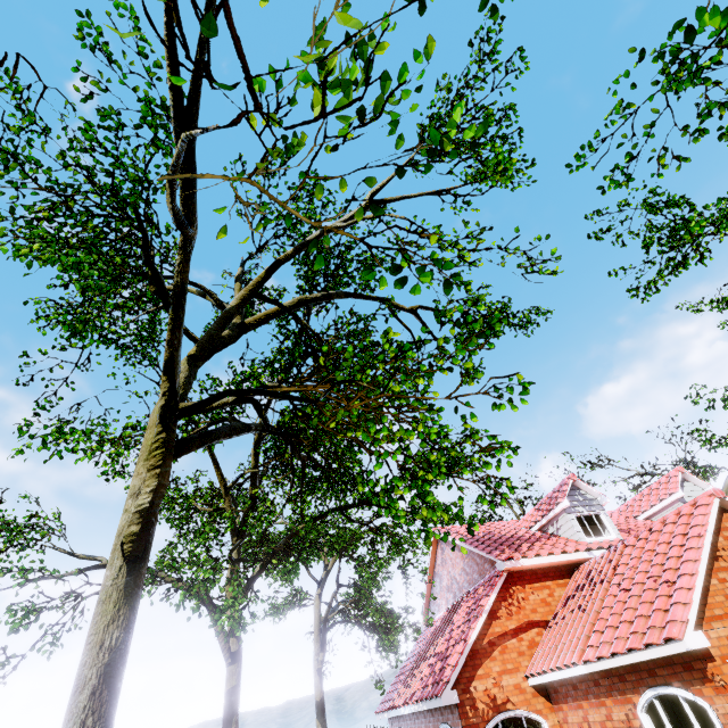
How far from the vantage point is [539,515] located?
1678 centimetres

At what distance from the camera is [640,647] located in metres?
7.50

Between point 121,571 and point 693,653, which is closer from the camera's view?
point 121,571

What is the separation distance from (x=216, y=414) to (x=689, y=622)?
1542cm

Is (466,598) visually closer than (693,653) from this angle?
No

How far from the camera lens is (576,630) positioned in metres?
10.3

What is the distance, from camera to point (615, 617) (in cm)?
899

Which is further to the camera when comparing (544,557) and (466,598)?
(466,598)

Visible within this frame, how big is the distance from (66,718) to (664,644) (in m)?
9.67

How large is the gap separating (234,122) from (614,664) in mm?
11986

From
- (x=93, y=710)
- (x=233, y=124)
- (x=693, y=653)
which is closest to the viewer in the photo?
(x=233, y=124)

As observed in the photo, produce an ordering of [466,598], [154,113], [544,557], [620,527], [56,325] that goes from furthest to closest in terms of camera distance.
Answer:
[620,527] → [466,598] → [544,557] → [56,325] → [154,113]

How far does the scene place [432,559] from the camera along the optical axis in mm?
19281

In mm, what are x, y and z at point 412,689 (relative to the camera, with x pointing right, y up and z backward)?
(1783, -12017, -13422)

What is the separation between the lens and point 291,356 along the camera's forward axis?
1296cm

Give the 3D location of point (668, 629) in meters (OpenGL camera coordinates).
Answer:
(5.89, -5.14, -7.05)

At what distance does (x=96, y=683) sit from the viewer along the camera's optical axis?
13.0 ft

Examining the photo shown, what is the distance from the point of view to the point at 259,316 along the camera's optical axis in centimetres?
918

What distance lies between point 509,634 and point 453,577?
565 centimetres

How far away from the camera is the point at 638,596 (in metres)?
8.85

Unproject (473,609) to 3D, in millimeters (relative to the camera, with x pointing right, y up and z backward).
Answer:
(3798, -8481, -12594)

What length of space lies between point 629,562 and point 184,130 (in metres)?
14.2

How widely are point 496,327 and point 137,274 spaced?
8118 millimetres
